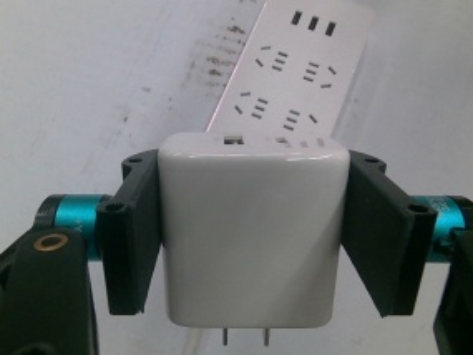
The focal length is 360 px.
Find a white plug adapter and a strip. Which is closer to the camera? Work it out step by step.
White plug adapter: at (253, 228), depth ≈ 9.8 cm
Strip: at (297, 67), depth ≈ 28.4 cm
Depths: 9.8 < 28.4
Closer to the camera: white plug adapter
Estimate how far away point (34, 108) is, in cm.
32.1
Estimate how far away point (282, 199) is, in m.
0.095
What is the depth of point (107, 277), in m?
0.081
